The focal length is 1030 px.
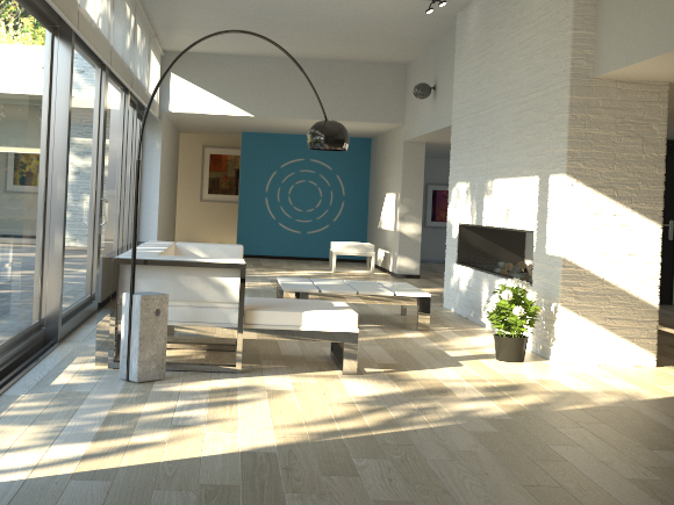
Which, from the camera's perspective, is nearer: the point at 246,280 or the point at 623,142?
the point at 623,142

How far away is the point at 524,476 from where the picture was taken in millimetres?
4046

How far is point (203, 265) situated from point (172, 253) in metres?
1.78

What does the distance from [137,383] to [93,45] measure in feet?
10.1

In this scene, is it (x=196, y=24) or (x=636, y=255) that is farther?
(x=196, y=24)

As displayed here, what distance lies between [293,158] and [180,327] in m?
12.1

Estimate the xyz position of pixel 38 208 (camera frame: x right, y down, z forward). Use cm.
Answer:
(-192, -28, 656)

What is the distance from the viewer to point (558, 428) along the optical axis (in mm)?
4969

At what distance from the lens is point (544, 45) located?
762 centimetres

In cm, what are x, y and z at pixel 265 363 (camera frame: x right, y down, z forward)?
(-45, 69, 644)

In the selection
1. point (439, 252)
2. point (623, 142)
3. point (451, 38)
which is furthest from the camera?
point (439, 252)

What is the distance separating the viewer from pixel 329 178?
18.1 metres

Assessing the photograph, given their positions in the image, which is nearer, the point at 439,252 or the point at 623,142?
the point at 623,142

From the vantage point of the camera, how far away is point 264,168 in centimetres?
1793

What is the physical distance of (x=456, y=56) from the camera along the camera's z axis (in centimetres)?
1062

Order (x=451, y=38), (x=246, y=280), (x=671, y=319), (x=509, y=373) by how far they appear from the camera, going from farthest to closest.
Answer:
(x=246, y=280) → (x=451, y=38) → (x=671, y=319) → (x=509, y=373)

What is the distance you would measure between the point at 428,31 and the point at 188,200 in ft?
35.2

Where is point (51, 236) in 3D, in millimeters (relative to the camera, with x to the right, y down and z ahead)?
(-1889, -107, 6756)

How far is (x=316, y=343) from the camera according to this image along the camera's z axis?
24.7ft

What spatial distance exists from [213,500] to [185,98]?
11.4 m

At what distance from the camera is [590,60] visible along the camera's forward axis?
7023 mm

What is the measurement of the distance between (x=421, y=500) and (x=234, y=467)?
2.46 feet

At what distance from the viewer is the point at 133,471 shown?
3.79 meters
